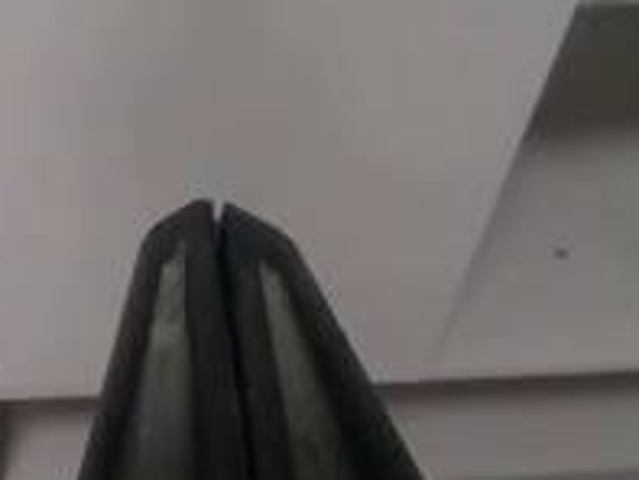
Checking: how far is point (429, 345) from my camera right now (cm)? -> About 61.5 cm.
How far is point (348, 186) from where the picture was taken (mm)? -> It's 500 mm away.
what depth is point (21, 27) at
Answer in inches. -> Around 15.5 in.
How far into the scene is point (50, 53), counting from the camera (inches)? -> 15.9 in.
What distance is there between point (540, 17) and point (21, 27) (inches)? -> Looks like 8.2 in.
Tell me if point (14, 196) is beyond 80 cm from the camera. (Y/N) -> N
